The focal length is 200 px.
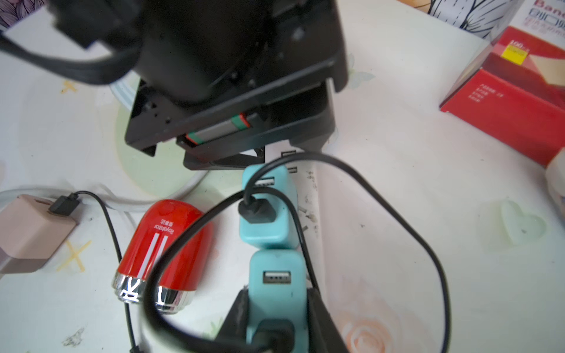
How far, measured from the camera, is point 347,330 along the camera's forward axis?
0.471 ft

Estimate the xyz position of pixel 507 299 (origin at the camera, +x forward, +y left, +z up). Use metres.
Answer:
(0.145, -0.170, -0.078)

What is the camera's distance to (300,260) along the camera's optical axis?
0.085 meters

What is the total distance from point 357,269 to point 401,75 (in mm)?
193

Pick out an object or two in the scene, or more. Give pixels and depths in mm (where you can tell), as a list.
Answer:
- mat (382,290): 150 mm
- teal USB adapter (277,274): 83 mm
- black cable (148,299)

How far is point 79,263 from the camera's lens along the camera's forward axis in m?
0.168

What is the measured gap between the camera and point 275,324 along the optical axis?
0.074 m

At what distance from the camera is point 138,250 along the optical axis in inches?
5.32

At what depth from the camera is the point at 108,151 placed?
201mm

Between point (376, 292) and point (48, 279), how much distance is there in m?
0.267

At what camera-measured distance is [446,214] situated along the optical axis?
0.541ft

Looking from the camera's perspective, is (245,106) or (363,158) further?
(363,158)

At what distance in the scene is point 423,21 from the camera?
234mm

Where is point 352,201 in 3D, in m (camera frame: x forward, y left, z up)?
(0.172, -0.066, -0.014)

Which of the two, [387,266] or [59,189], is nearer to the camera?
[387,266]

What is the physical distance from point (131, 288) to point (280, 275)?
4.35 inches

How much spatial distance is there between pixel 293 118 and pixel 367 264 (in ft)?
0.426

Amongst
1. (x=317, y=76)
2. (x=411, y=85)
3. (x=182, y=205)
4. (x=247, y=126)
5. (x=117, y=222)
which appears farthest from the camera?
(x=411, y=85)
